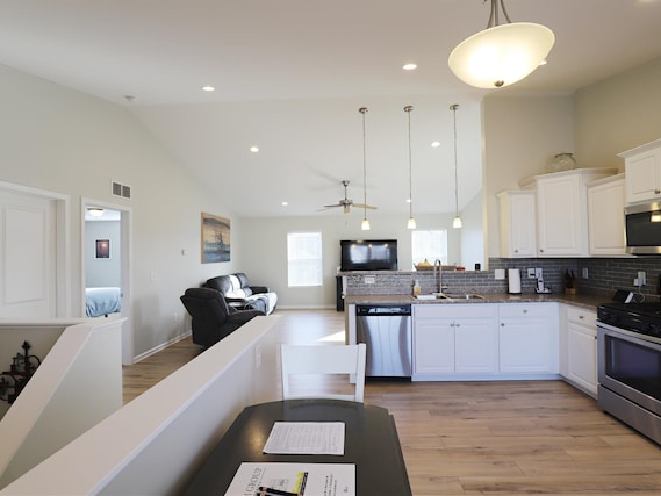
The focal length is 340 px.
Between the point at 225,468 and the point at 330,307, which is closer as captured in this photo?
the point at 225,468

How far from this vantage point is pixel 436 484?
2.06 metres

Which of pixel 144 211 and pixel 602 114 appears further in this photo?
pixel 144 211

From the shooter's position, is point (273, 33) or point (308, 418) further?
point (273, 33)

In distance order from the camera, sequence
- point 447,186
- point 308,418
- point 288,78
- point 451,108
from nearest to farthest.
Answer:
point 308,418 < point 288,78 < point 451,108 < point 447,186

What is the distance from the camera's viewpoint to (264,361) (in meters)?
2.18

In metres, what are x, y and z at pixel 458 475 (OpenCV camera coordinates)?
(0.81, 1.44, 2.14)

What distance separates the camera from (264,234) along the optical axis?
9209 mm

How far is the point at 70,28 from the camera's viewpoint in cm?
251

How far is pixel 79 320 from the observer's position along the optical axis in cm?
275

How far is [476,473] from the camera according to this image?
2153mm

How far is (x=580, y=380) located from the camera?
320cm

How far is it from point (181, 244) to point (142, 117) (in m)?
2.06

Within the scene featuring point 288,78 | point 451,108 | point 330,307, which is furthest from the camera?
point 330,307

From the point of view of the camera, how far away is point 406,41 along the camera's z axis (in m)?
2.78

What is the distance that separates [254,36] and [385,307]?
273 centimetres

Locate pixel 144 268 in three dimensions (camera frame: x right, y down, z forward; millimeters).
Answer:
(-2572, 290, 4764)

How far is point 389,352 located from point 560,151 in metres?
3.17

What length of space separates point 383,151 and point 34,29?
4476 millimetres

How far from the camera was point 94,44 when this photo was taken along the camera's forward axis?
2749 millimetres

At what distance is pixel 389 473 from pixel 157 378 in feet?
12.5

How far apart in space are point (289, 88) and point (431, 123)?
223cm

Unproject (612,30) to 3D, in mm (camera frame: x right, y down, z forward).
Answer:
(2245, -1727, 2676)
